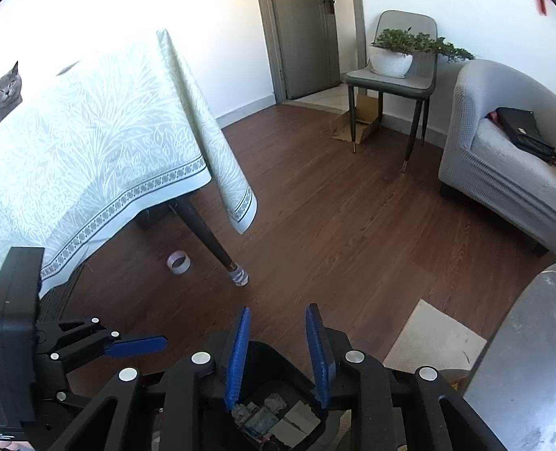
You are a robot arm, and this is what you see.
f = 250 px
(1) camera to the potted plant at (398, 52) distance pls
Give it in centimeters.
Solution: 79.3 cm
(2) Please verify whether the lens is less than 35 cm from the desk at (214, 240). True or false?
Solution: False
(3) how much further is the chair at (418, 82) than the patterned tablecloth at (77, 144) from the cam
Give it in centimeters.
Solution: 61.0 cm
